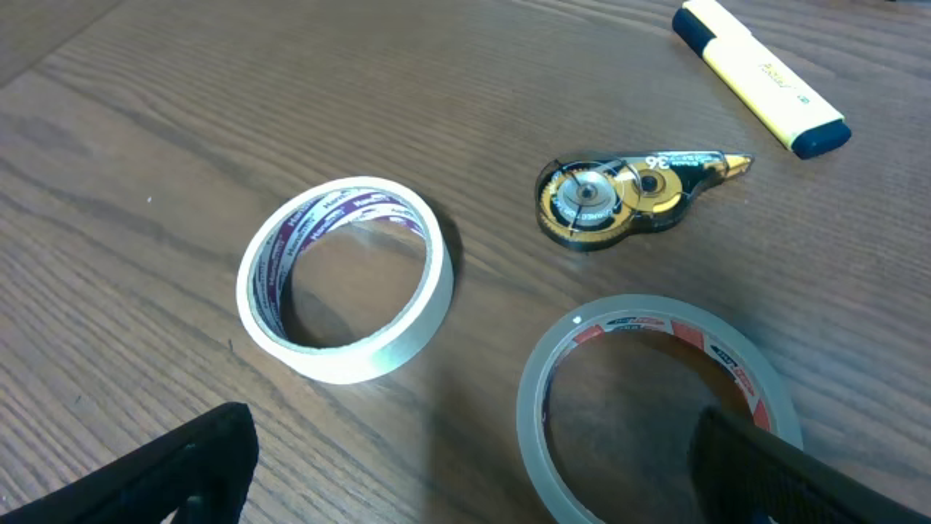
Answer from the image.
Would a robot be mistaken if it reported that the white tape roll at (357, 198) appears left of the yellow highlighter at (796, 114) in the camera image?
no
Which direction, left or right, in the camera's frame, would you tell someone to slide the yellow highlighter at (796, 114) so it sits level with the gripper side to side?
left
